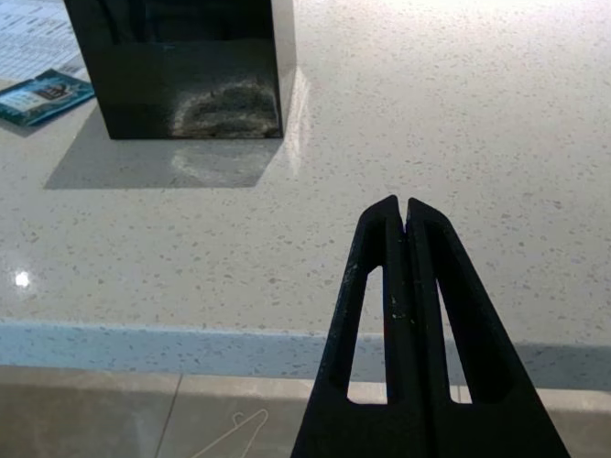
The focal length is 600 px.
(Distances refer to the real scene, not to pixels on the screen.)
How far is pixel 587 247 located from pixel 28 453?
52.68 inches

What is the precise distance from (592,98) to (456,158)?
157mm

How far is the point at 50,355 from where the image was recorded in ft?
1.158

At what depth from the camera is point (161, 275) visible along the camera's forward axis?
35.8 centimetres

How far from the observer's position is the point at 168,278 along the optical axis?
1.165ft

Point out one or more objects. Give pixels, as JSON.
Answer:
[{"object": "desk", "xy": [352, 216]}]

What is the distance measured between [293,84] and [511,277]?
27.0 cm

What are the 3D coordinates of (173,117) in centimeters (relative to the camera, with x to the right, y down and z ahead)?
(-9.7, -8.3, 45.7)

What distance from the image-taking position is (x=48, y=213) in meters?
0.411

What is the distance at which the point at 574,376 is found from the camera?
30.7 cm

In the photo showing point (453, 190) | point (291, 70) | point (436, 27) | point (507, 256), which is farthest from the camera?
point (436, 27)

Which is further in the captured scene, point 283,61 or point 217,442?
point 217,442

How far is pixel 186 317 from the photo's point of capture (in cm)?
33.1

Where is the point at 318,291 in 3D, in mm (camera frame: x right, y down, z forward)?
(8, 36, 337)

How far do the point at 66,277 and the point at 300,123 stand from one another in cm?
21.7

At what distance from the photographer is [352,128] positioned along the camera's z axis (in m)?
0.474

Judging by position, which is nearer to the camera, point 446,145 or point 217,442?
point 446,145

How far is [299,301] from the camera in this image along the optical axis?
0.332m
